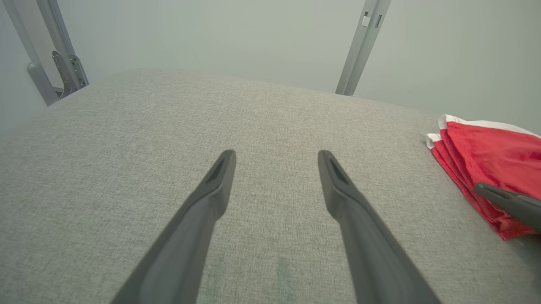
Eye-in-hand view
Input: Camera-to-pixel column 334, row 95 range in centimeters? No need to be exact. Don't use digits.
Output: Forty-two centimetres
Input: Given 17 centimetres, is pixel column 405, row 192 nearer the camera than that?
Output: No
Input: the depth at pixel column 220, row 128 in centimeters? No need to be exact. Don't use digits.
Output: Twenty-seven centimetres
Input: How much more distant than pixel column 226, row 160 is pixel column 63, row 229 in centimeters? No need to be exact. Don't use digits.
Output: Six centimetres
